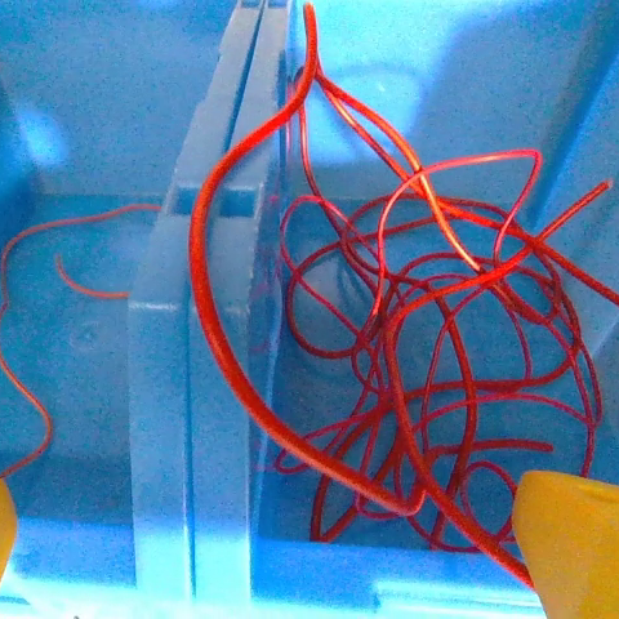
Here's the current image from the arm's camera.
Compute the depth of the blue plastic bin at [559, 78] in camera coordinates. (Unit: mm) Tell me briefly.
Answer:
About 229 millimeters from the camera.
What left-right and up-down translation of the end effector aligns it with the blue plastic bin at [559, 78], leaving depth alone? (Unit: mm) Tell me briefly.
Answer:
About 139 millimeters to the right and 71 millimeters up.
